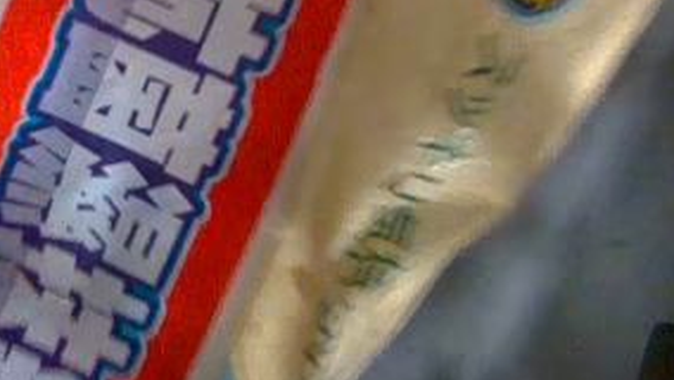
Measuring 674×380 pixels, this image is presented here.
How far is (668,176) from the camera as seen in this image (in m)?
0.146

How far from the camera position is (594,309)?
0.151 m

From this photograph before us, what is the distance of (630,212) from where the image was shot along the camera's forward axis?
149 mm

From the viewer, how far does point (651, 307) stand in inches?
5.83
